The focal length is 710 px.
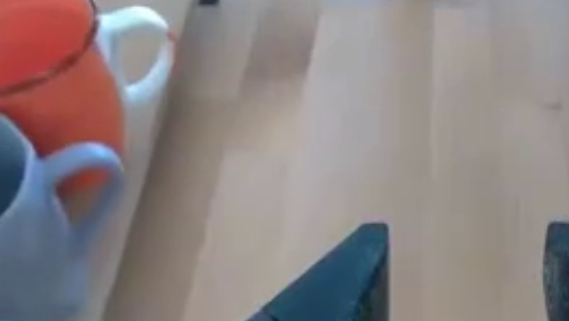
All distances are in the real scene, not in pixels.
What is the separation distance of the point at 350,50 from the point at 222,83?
0.328ft

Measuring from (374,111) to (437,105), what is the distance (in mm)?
46

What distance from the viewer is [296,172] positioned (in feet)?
1.572

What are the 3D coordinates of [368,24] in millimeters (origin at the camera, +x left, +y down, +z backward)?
(-68, -109, -558)

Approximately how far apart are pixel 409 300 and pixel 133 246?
175mm

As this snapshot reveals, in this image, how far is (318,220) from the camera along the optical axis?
455mm

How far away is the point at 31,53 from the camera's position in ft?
1.285

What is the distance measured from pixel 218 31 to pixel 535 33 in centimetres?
25.2

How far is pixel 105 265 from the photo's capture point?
1.339 feet

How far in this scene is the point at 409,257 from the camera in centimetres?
43.1

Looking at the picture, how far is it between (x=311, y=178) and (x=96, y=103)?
156 millimetres

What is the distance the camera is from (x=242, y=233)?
457 mm

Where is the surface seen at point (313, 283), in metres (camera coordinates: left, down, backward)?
(-0.004, 0.014, -0.083)

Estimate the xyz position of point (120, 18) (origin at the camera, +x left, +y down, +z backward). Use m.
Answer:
(0.086, -0.077, -0.395)

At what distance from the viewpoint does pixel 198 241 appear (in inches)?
18.01

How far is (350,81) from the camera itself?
523mm

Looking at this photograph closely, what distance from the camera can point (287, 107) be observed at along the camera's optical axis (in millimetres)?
515

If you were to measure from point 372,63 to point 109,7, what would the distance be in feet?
0.641
